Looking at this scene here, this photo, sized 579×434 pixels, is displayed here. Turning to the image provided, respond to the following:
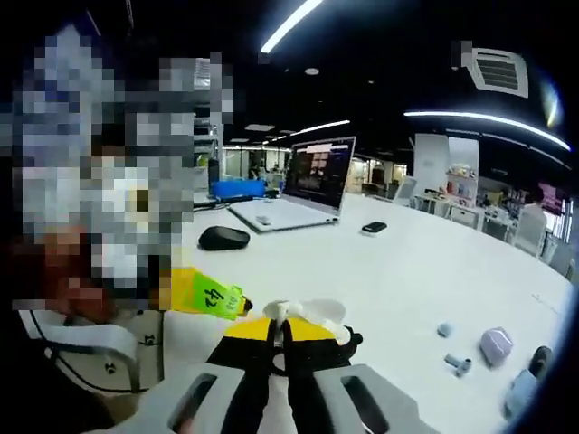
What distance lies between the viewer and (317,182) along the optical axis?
0.631 meters

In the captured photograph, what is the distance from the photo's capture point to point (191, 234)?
40.6 cm

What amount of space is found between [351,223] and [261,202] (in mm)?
360

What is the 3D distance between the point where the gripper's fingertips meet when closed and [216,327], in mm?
94

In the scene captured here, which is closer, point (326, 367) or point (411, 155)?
point (326, 367)

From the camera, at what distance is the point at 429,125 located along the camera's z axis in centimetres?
313.2

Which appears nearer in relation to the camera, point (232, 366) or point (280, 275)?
point (232, 366)

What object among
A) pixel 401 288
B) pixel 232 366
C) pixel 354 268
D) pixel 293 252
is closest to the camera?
pixel 232 366

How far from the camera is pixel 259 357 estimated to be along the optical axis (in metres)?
0.065

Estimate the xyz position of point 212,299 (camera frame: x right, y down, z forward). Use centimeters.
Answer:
(-4.4, 4.5, 10.7)

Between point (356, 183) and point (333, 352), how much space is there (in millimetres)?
5545

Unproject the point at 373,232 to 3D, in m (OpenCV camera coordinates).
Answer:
(0.238, 0.012, 0.462)

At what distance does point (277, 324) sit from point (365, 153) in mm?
5747

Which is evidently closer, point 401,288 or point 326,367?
point 326,367

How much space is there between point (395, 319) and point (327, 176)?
0.501 metres

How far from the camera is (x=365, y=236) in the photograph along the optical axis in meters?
0.439

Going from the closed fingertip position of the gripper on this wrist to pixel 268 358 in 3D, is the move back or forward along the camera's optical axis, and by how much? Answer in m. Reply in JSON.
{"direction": "back", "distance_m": 0.062}

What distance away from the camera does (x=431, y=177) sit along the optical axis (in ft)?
12.171

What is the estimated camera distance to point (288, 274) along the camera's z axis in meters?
0.269

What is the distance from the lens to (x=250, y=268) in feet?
0.926

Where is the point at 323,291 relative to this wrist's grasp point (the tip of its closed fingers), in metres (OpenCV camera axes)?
(0.041, 0.026, 0.103)

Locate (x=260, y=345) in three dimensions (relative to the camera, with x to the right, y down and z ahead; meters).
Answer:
(-0.010, 0.053, 0.074)

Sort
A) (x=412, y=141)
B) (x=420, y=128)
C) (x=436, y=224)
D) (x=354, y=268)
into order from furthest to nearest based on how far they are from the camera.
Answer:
1. (x=412, y=141)
2. (x=420, y=128)
3. (x=436, y=224)
4. (x=354, y=268)

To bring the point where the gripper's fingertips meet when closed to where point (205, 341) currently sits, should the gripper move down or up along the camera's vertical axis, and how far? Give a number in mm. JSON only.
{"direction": "down", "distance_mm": 49}

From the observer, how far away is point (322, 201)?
0.605 metres

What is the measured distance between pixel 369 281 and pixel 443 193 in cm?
381.1

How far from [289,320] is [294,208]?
551 millimetres
